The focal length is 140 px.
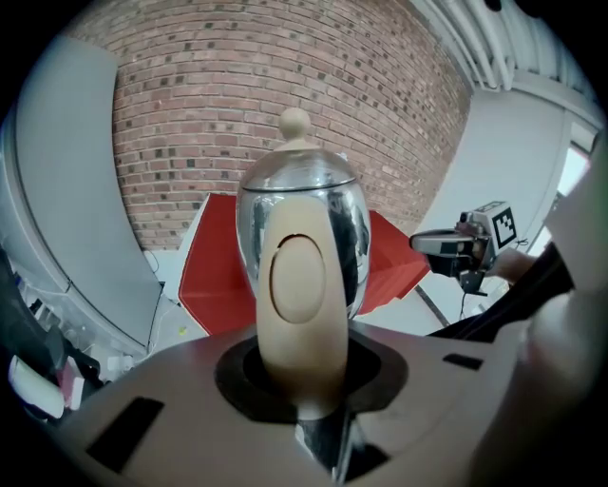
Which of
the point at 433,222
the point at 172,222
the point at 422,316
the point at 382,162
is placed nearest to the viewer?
the point at 172,222

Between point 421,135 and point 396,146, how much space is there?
31.4cm

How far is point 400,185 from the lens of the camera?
1.059 m

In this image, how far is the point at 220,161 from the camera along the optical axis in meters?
0.600

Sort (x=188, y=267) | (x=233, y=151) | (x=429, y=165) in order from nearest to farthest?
(x=188, y=267)
(x=233, y=151)
(x=429, y=165)

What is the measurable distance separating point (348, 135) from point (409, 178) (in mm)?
751

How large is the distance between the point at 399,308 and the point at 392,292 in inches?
30.21

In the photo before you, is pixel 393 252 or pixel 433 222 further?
pixel 433 222

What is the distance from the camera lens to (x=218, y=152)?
1.867 feet

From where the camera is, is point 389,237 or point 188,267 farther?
point 389,237

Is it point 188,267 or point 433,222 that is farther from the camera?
point 433,222

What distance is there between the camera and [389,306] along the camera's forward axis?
1259mm

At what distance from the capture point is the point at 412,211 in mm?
1332

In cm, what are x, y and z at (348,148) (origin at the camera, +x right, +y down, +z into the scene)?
(25.8, -57.6, 75.5)

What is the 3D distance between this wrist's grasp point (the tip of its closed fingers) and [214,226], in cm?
51.2

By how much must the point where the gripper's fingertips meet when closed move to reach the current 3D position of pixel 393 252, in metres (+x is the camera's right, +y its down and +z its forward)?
(0.421, -0.012, 0.523)

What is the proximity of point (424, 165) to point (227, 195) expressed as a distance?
159.7 cm

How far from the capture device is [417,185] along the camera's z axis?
3.674 feet

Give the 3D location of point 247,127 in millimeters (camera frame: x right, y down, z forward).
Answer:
(-276, -554, 545)

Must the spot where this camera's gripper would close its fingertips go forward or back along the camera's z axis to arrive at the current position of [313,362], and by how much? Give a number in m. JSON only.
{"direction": "back", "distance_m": 0.053}

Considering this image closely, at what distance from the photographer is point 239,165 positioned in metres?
0.644

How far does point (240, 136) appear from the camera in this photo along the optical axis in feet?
1.837

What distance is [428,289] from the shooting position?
140.6cm

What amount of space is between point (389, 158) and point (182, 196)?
1348 millimetres

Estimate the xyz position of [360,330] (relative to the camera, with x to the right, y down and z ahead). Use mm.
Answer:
(35, 55, 79)

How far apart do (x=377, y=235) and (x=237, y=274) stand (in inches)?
28.01

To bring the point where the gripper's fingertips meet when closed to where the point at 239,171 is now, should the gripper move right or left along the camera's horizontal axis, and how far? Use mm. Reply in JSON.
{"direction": "left", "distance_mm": 351}
